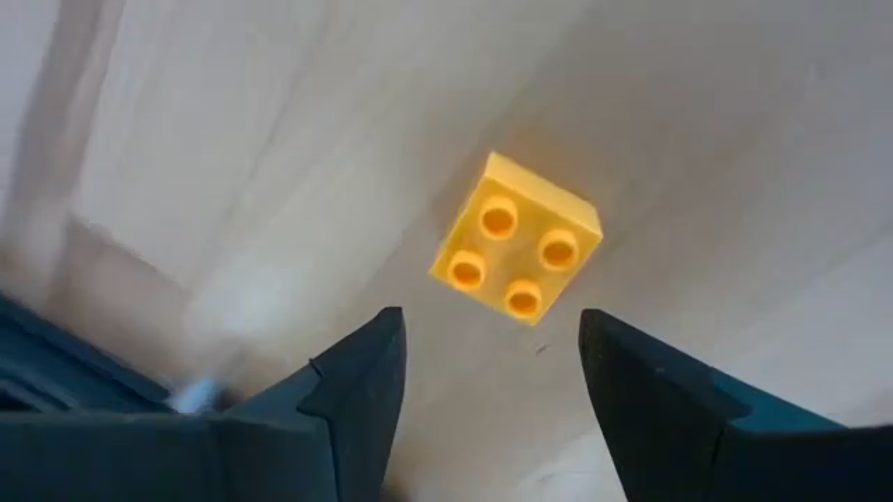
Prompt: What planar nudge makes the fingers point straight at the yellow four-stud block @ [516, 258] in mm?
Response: 6 mm right / 16 mm up.

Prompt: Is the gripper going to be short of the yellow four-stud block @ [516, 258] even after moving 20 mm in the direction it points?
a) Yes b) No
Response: b) No

